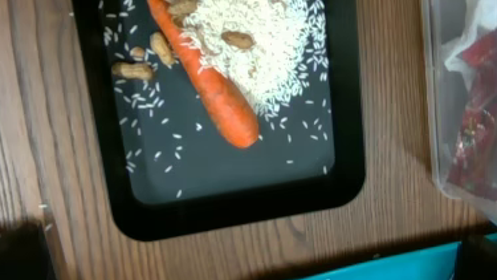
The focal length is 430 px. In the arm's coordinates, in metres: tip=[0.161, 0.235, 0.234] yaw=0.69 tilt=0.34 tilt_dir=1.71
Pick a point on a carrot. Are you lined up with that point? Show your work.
Carrot: pixel (231, 113)
Where the gripper would land: (193, 93)
Gap right in the picture: about 0.026 m
Gap up in the picture: about -0.012 m
Picture right, in the arm's axes = (cos(yaw), sin(yaw)) = (cos(0.69), sin(0.69)) = (0.771, 0.637)
Picture up, in the arm's axes = (-sin(yaw), cos(yaw)) = (-0.637, 0.771)
Move = gap right * picture right + gap up * picture up = 0.026 * (0.771, 0.637) + (-0.012) * (-0.637, 0.771) = (0.028, 0.007) m
Target = tip + move = (0.161, 0.235) + (0.028, 0.007) = (0.189, 0.242) m
Distance to move = sqrt(0.028^2 + 0.007^2) = 0.029 m
Lined up (within 0.02 m)? 0.029 >= 0.02, so no
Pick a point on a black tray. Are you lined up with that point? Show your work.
Black tray: pixel (228, 186)
Where the gripper would land: (193, 93)
Gap right in the picture: about 0.027 m
Gap up in the picture: about -0.077 m
Picture right, in the arm's axes = (cos(yaw), sin(yaw)) = (cos(0.69), sin(0.69)) = (0.771, 0.637)
Picture up, in the arm's axes = (-sin(yaw), cos(yaw)) = (-0.637, 0.771)
Move = gap right * picture right + gap up * picture up = 0.027 * (0.771, 0.637) + (-0.077) * (-0.637, 0.771) = (0.070, -0.042) m
Target = tip + move = (0.161, 0.235) + (0.070, -0.042) = (0.231, 0.193) m
Distance to move = sqrt(0.070^2 + (-0.042)^2) = 0.082 m
Lined up (within 0.02 m)? 0.082 >= 0.02, so no
